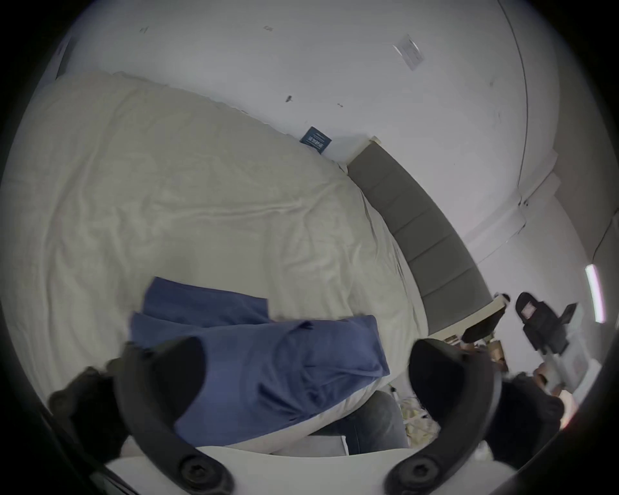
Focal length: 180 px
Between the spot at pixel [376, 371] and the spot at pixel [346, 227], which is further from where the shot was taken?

The spot at pixel [346, 227].

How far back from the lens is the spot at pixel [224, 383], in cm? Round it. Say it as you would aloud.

Fifteen centimetres.

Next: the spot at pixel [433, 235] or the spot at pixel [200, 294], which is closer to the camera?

The spot at pixel [200, 294].

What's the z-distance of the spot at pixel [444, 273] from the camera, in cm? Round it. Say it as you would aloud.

Sixty centimetres.

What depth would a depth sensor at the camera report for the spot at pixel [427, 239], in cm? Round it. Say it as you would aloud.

Sixty-nine centimetres.

